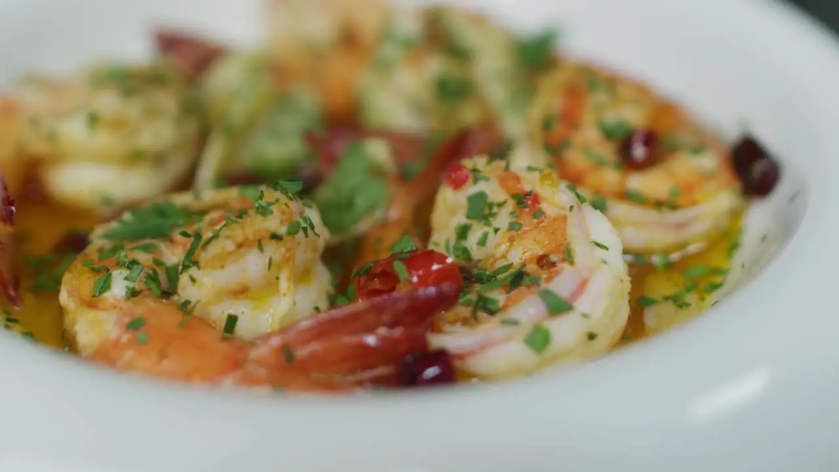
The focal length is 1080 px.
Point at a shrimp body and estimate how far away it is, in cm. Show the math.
Position in the image: (203, 263)
Opposite edges: (62, 286), (324, 245)
Span in the image = sqrt((324 - 62)^2 + (286 - 245)^2) = 265 px
Physical span: about 4.1 cm
Depth = focal length * physical span / span in the image = 1080 * 4.1 / 265 = 16.7 cm
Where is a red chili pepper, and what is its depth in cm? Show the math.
Position in the image: (408, 273)
Opposite edges: (356, 281), (456, 265)
Span in the image = sqrt((456 - 356)^2 + (281 - 265)^2) = 101 px
Physical span: about 1.6 cm
Depth = focal length * physical span / span in the image = 1080 * 1.6 / 101 = 17.1 cm
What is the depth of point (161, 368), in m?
0.152
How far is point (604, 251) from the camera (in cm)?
16.6
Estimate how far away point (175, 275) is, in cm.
17.1
